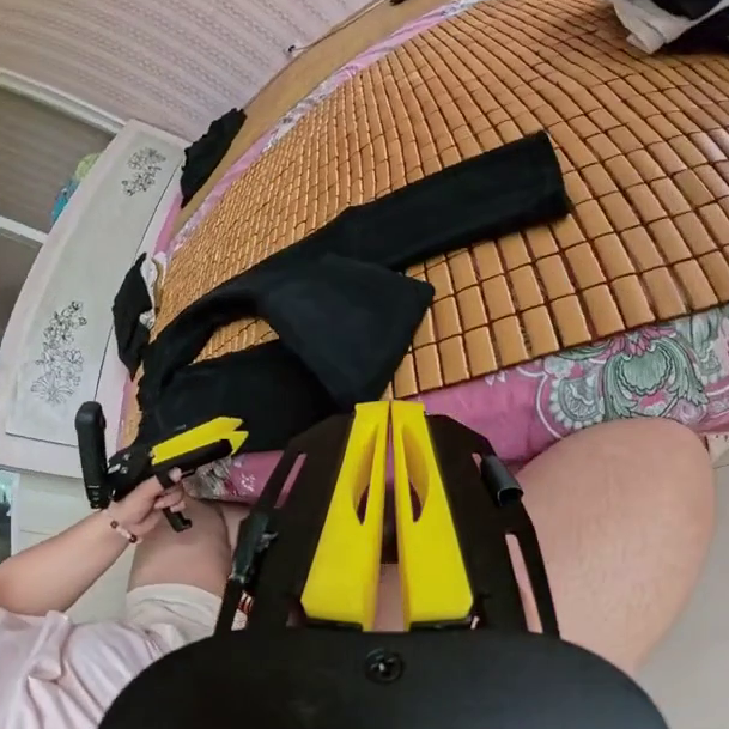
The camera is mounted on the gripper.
Tell me which of the pink floral sheet at (673, 357) and the surface at (168, 151) is more distant from the lens.
A) the surface at (168, 151)
B) the pink floral sheet at (673, 357)
Answer: A
Tell me which of the surface at (407, 168) and the surface at (425, 271) is more distant from the lens.
A) the surface at (407, 168)
B) the surface at (425, 271)
Answer: A
Tell me which of the surface at (89, 374) and the surface at (147, 161) is more distant from the lens.
A) the surface at (147, 161)
B) the surface at (89, 374)
Answer: A
Tell me which of the surface at (313, 119) and the surface at (390, 314) is more distant from the lens.
A) the surface at (313, 119)
B) the surface at (390, 314)
Answer: A
